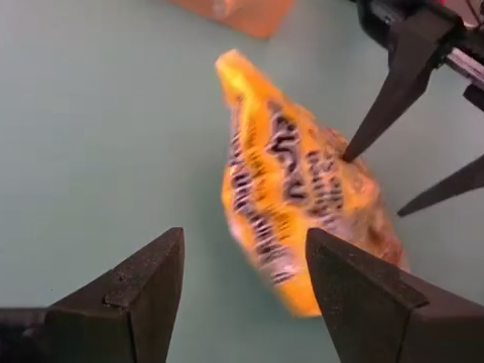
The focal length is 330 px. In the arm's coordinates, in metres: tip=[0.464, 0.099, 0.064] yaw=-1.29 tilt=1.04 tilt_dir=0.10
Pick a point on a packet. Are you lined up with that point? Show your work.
Packet: at (288, 192)
Going straight down, the gripper lands at: (202, 297)
Offset right in the picture ≈ 0.025 m
Offset up in the picture ≈ 0.033 m
Picture right, in the arm's axes = (cos(yaw), sin(yaw)) = (cos(-1.29), sin(-1.29)) = (0.277, -0.961)
Picture up, in the arm's axes = (-sin(yaw), cos(yaw)) = (0.961, 0.277)
Move = offset right × picture right + offset up × picture up = 0.025 × (0.277, -0.961) + 0.033 × (0.961, 0.277) = (0.039, -0.015) m
Target = tip + move = (0.464, 0.099) + (0.039, -0.015) = (0.503, 0.084) m
Length of the move = √(0.039² + (-0.015)²) = 0.042 m
Lined up (within 0.02 m)? 0.042 ≥ 0.02, so no
